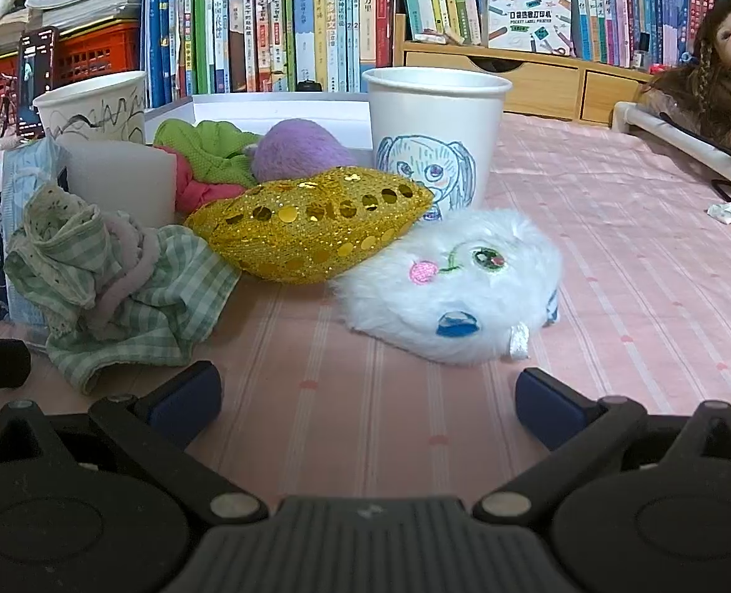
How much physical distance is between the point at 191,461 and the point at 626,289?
0.708 feet

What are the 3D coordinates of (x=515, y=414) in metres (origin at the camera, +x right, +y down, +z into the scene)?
(0.050, 0.041, 0.149)

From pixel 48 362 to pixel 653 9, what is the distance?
2.517 feet

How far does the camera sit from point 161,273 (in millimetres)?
149

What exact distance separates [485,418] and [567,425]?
1.84 inches

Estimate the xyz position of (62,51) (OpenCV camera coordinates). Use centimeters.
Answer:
(-44.1, -34.2, 49.8)

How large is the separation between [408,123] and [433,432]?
13.3 cm

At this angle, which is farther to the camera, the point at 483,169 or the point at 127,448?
the point at 483,169

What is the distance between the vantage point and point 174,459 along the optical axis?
0.227 ft

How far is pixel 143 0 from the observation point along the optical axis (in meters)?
0.495

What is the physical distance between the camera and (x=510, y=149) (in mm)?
401

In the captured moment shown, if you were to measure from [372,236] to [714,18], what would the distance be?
0.492m

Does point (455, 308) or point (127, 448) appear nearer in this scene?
point (127, 448)

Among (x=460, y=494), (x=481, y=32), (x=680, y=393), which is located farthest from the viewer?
(x=481, y=32)

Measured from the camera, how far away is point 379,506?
5.9 centimetres

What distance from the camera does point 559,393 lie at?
109 millimetres

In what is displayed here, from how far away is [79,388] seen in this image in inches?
5.18

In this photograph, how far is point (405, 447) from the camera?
0.454ft

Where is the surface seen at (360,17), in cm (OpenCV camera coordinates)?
(-0.8, -37.0, 54.2)

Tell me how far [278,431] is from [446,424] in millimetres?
54

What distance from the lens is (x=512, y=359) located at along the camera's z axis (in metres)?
0.172

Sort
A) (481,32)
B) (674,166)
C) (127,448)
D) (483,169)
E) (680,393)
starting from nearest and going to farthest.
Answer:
(127,448) < (680,393) < (483,169) < (674,166) < (481,32)

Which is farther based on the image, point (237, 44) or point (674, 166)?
point (237, 44)
